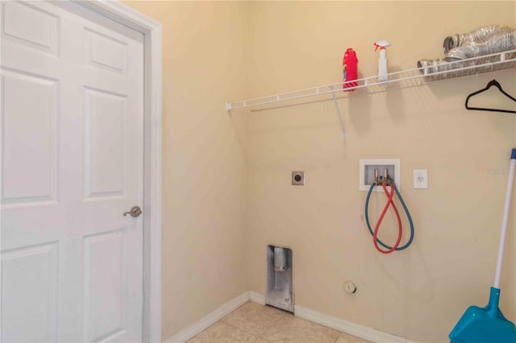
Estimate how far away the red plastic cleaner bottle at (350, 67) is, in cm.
184.4
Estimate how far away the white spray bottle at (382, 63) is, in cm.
169.9
